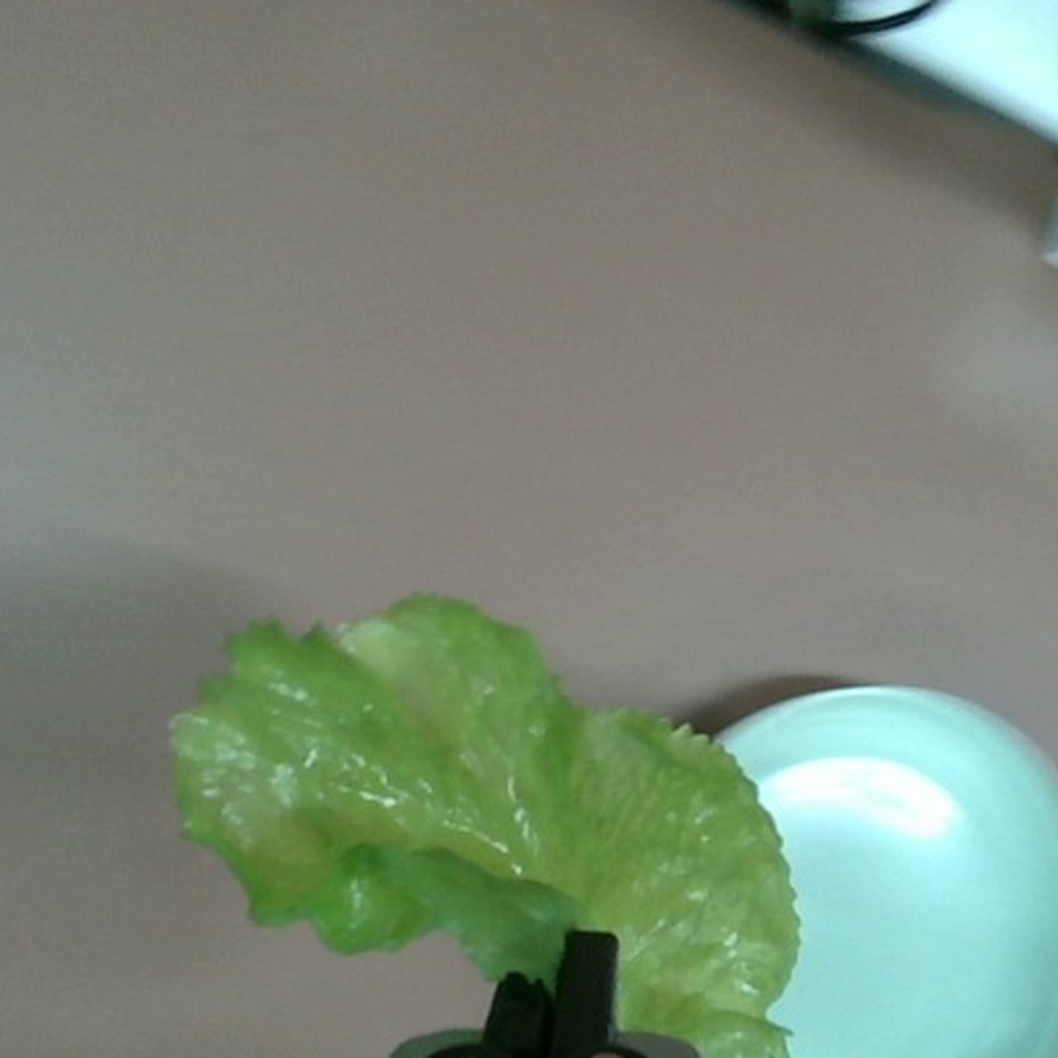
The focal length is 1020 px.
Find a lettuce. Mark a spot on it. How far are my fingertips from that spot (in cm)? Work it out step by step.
Where the fingertips would meet: at (560, 1028), depth ~ 16.4 cm
Lettuce: at (396, 777), depth ~ 16.3 cm
Forward = object depth - fingertip depth = 16.3 - 16.4 = -0.1 cm
Right of the fingertips ~ -2.6 cm
Down from the fingertips ~ -4.1 cm
Distance = sqrt(forward**2 + right**2 + down**2) = sqrt((-0.1)**2 + (-2.6)**2 + (-4.1)**2) = 4.9 cm
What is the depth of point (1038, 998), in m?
0.41
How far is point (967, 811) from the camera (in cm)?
40.2
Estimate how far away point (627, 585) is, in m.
0.38
